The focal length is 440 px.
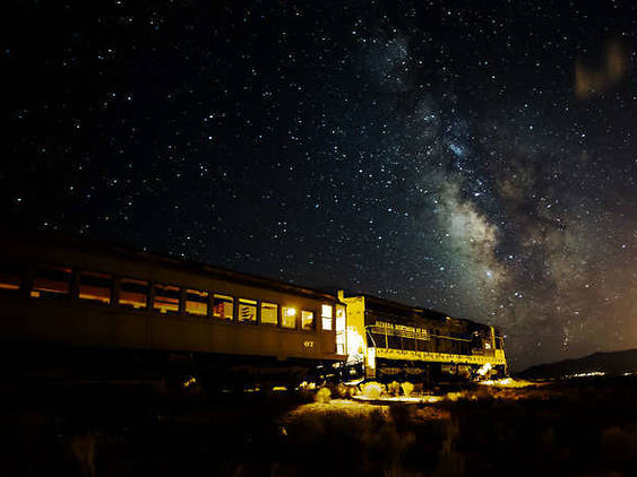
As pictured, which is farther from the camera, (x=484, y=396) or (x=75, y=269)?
(x=484, y=396)

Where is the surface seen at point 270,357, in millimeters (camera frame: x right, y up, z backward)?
(-1447, -3714, -13808)

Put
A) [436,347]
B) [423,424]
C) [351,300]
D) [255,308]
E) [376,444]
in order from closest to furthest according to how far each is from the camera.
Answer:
[376,444] < [423,424] < [255,308] < [351,300] < [436,347]

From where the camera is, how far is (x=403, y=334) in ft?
73.9

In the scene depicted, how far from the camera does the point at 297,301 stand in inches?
598

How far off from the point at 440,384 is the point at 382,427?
1586 centimetres

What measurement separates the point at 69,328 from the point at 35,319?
667 millimetres

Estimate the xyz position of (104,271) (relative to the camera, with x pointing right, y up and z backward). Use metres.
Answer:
(-5.00, -0.79, -10.85)

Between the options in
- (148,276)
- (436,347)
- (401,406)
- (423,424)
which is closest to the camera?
(423,424)

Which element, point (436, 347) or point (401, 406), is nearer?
point (401, 406)

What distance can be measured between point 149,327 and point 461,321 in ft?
72.7

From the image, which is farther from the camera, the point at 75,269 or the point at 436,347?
the point at 436,347

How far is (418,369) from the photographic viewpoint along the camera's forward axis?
22584 millimetres

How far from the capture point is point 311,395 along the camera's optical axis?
1244cm

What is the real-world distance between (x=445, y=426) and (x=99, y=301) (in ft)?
26.8

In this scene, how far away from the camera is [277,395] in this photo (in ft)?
40.3

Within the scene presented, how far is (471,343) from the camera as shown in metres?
29.2

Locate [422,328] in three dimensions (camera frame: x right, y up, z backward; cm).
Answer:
(593, -514, -2450)

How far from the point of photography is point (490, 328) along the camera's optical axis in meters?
31.9

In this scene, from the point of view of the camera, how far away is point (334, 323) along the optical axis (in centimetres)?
1658

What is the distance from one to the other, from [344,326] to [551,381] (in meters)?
16.1

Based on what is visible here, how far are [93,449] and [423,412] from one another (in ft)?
21.3

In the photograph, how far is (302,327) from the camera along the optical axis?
15.2m
